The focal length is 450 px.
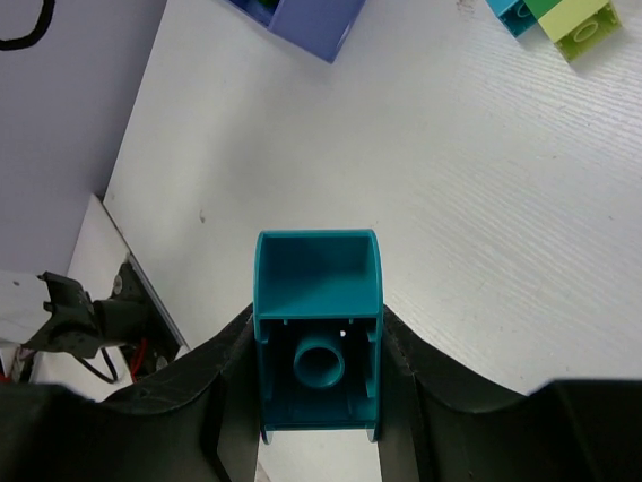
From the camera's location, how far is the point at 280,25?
1.165 feet

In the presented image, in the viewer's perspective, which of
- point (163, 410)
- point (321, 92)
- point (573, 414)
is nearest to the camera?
point (573, 414)

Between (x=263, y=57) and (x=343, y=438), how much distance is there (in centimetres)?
38.5

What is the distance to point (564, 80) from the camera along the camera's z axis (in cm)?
27.2

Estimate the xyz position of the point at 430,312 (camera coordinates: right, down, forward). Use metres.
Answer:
(0.079, 0.052, 0.321)

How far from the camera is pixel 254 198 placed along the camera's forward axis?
0.468m

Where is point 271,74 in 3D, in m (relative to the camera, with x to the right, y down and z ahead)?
(-0.051, -0.173, 0.466)

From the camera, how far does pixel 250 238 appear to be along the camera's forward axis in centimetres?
46.9

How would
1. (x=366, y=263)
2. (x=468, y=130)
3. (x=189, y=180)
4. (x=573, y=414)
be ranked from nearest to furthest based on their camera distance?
1. (x=573, y=414)
2. (x=366, y=263)
3. (x=468, y=130)
4. (x=189, y=180)

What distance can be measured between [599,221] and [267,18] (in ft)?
1.225

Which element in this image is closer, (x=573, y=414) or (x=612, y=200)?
(x=573, y=414)

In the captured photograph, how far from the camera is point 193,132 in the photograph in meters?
0.563

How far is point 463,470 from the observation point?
54 millimetres

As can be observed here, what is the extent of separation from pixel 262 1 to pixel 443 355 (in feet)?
1.548

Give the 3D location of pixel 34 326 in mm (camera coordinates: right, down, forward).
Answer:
(-311, 93, 475)

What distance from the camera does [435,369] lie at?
87 millimetres

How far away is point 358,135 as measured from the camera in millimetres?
379

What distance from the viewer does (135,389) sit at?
0.076m

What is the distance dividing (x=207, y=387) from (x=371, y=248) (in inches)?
2.40

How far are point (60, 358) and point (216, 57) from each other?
655 mm

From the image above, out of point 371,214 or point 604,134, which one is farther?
point 371,214

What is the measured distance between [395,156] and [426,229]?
0.065 metres

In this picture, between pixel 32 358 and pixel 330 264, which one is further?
pixel 32 358
